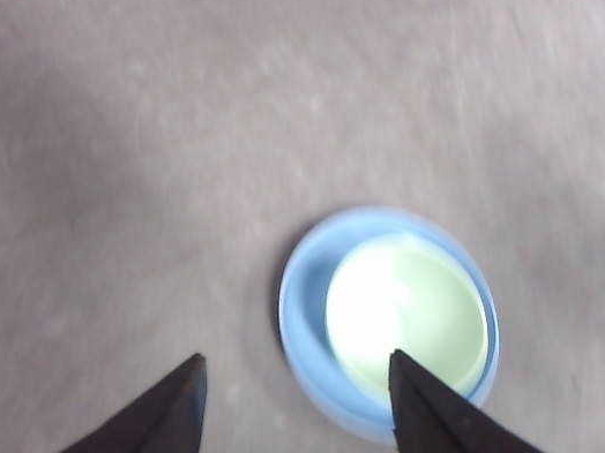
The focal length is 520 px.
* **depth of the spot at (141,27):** 54.3 cm
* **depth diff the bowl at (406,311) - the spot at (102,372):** 7.8 cm
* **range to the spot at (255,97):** 54.2 cm
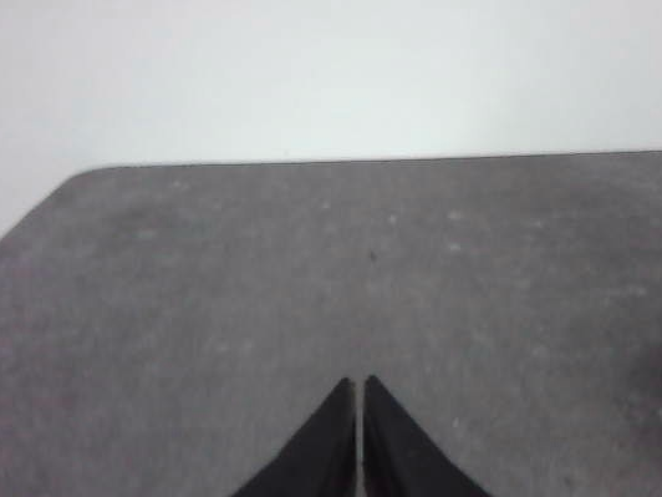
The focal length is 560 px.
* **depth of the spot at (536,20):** 66.9 cm
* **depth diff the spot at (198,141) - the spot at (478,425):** 40.8 cm
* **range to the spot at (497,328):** 39.4 cm
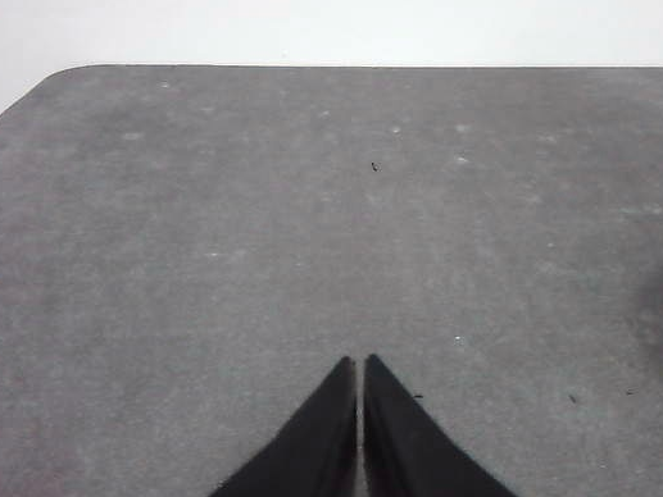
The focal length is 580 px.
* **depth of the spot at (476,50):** 69.5 cm
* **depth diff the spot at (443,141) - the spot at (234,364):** 22.9 cm
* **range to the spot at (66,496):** 23.6 cm
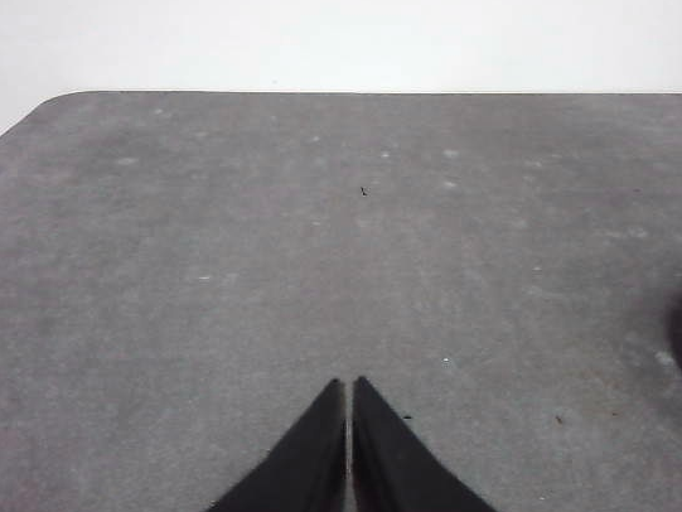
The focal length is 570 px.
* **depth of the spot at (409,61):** 69.3 cm
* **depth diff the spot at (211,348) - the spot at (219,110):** -33.3 cm
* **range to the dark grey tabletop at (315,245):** 40.7 cm
